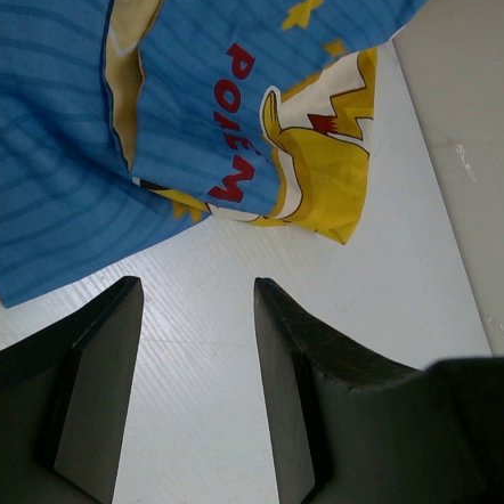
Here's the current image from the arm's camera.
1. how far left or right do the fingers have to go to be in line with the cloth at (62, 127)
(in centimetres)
left by 5 centimetres
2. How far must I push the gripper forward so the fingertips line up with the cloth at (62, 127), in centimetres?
6 centimetres
